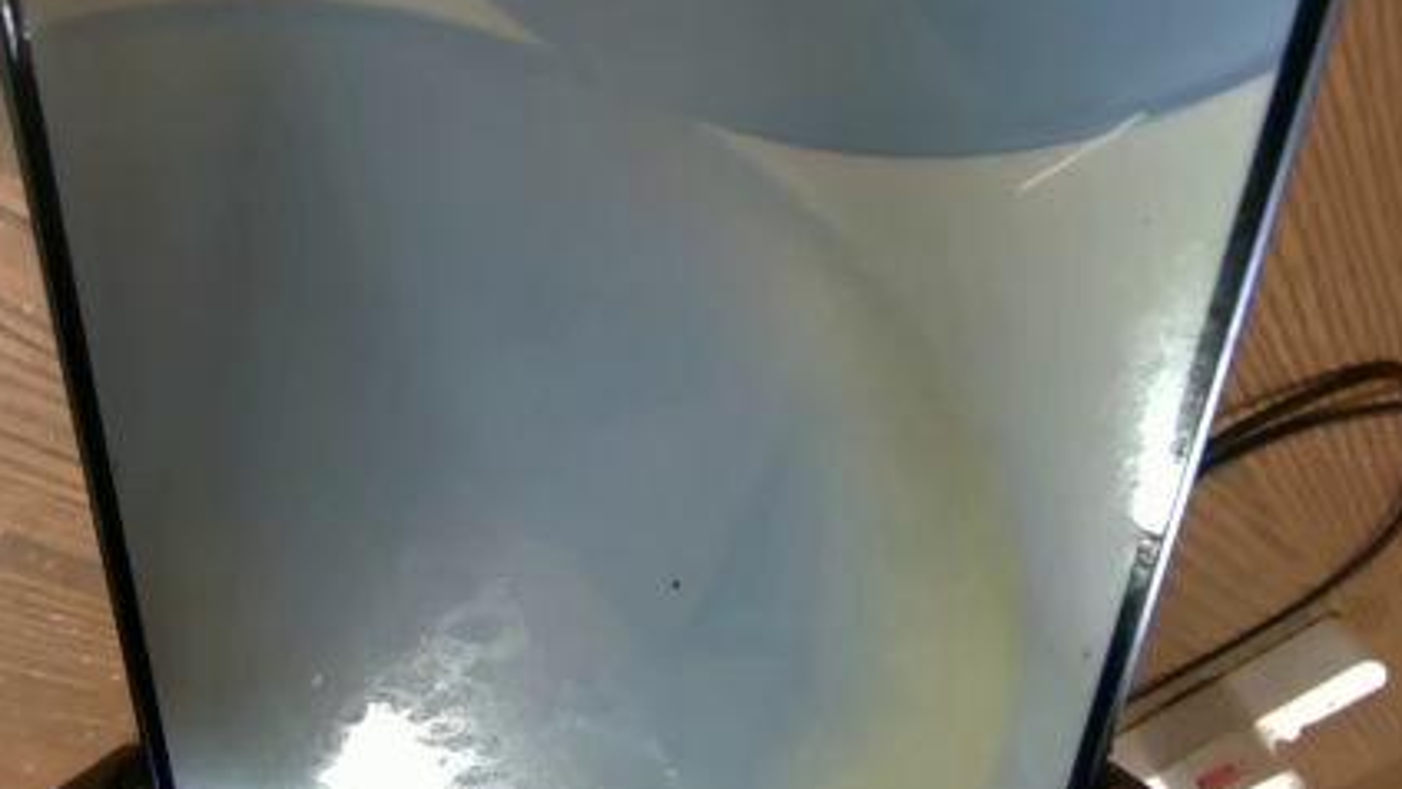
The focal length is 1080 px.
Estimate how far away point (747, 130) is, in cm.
6.4
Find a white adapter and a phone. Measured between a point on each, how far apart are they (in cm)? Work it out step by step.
White adapter: at (1201, 747), depth ≈ 48.0 cm
Phone: at (654, 183), depth ≈ 6.5 cm
Difference across the image ≈ 29.9 cm
Depth difference = 48.0 − 6.5 = 41.5 cm
Straight-line distance = √(difference across the image² + depth difference²) = √(29.9² + 41.5²) = 51.1 cm
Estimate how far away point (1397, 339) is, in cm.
30.9
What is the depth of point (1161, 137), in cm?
6.2
